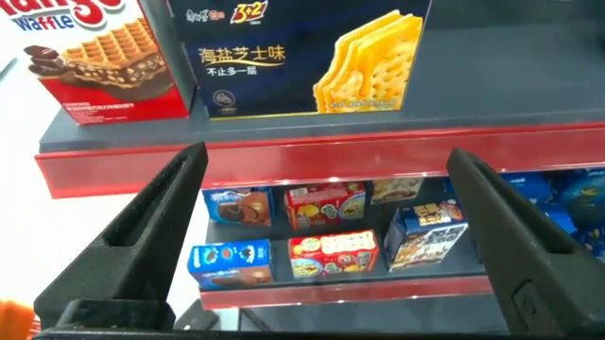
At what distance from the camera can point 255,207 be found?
0.554 metres

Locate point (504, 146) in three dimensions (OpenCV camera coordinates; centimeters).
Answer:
(15.0, -1.8, 23.2)

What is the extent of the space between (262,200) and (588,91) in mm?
435

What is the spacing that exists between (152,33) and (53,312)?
6.76 inches

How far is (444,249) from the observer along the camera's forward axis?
48.9 centimetres

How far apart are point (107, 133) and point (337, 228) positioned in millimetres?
432

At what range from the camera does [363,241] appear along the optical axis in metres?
0.481

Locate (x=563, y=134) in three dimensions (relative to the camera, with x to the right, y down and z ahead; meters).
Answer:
(0.191, -0.027, 0.227)

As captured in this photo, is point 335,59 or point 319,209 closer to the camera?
point 335,59

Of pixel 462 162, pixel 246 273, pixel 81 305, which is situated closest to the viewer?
pixel 81 305

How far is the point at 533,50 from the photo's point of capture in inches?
10.79

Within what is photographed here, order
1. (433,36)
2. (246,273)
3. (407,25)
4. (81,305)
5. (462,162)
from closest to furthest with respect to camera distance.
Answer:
(81,305) < (462,162) < (407,25) < (433,36) < (246,273)

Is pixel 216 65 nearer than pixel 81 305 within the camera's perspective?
No

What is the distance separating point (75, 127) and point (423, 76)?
27.8cm

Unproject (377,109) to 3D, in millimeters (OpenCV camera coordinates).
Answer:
(56, -47, 235)

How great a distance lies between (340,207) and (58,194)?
0.404 metres

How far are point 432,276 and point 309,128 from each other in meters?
0.415

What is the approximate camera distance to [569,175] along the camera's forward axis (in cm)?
50.6

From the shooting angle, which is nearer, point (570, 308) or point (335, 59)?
point (570, 308)

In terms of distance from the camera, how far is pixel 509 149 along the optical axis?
0.766 ft

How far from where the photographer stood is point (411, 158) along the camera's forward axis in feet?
0.770

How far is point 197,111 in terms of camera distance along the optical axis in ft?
0.795

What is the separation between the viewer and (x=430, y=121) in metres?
0.228
